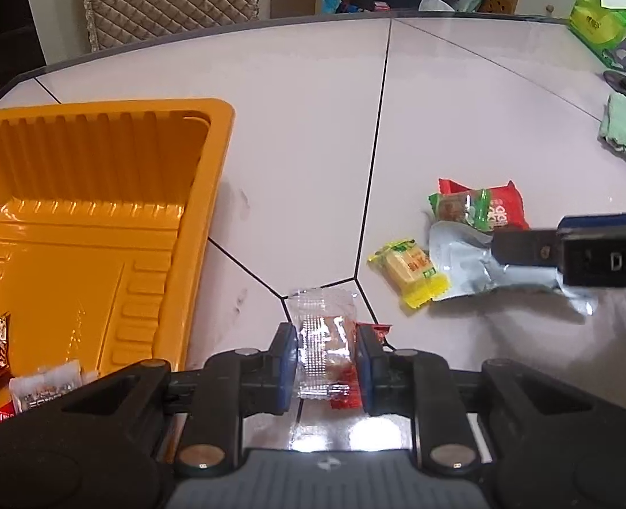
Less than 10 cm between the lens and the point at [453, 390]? yes
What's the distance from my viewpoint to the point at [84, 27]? 103.0 cm
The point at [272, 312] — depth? 23.7 cm
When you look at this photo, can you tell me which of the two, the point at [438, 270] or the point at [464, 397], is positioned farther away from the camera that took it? the point at [438, 270]
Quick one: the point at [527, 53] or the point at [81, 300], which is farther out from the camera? the point at [527, 53]
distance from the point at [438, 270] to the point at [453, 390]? 16.7 cm
